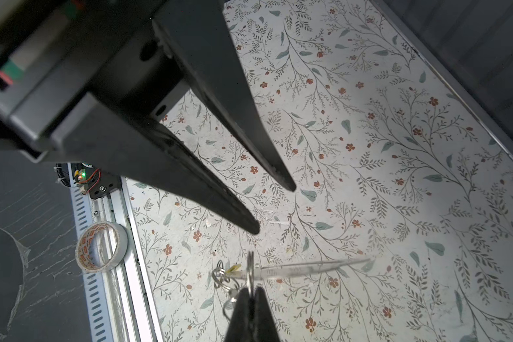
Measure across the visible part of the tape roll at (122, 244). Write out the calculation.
Real size ≈ 9.9 cm
Opposite edges: (76, 248), (128, 245)
Size in pixels = √((128 − 76)² + (248 − 245)²) = 52 px
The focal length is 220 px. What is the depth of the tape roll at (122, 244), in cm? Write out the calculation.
Depth = focal length × real size / size in pixels = 220 × 9.9 / 52 = 41.9 cm
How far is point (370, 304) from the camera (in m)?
0.367
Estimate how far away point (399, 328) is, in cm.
35.3
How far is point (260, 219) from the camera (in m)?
0.431
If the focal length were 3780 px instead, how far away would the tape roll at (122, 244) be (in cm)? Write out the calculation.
Depth = focal length × real size / size in pixels = 3780 × 9.9 / 52 = 719.7 cm
